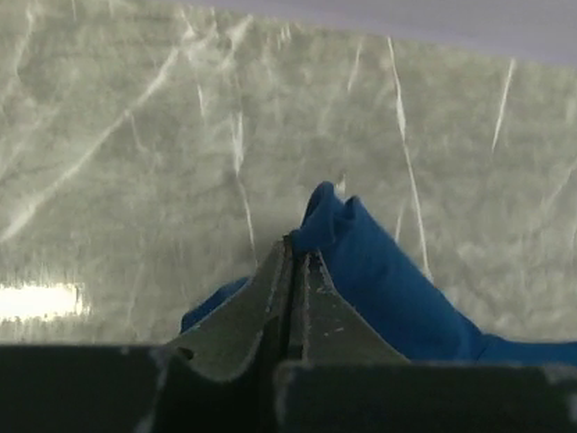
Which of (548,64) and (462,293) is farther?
(548,64)

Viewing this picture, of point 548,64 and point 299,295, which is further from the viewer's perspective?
point 548,64

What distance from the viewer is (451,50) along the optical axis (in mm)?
334

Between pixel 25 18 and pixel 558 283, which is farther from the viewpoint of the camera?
pixel 558 283

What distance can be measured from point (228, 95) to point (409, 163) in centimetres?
11.1

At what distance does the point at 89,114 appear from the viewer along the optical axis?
10.50 inches

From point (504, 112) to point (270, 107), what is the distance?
0.156 metres

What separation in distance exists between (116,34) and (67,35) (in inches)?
0.89

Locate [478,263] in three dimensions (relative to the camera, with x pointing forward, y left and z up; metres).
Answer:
(0.320, -0.114, -0.028)

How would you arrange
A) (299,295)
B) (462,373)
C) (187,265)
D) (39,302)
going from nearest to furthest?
(462,373) < (299,295) < (39,302) < (187,265)

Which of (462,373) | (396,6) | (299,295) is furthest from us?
(396,6)

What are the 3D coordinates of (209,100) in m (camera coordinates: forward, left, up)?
(0.285, 0.041, 0.060)

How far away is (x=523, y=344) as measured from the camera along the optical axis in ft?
1.053

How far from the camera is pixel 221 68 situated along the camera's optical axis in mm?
289

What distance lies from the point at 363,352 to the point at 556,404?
0.048 metres

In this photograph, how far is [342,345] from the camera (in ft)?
0.266

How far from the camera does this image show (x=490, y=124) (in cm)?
33.6

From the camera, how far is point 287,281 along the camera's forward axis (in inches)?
4.49

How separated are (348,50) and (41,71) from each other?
0.536ft

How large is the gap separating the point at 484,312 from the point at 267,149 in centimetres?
15.9

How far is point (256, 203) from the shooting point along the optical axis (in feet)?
0.936

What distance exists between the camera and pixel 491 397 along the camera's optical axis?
3.2 centimetres

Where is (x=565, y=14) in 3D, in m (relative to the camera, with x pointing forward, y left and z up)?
(0.305, -0.163, 0.119)
